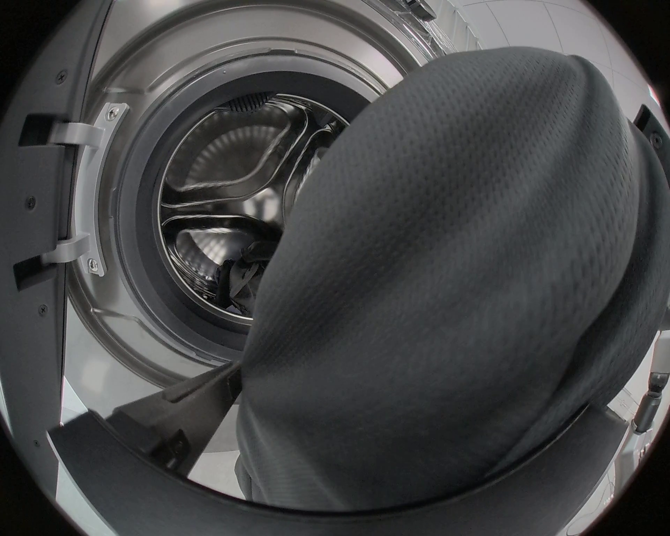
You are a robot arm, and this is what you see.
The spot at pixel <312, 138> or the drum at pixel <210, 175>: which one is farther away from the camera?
the spot at pixel <312, 138>
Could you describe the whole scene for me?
A front-loading washing machine stands open, with its hinged door swung to the left and its shiny metal drum in view. A large piece of dark grey textured fabric fills much of the right side, in front of the machine. A dark item lies inside the drum, and parts of the gripper show along the bottom edge.
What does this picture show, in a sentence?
It shows a bunched-up dark grey cloth in front of an open front-loading washing machine, seen through a round wide-angle view.
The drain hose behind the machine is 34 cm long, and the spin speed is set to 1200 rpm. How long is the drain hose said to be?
34 cm
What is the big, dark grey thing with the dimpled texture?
It is a bunched-up piece of fabric.
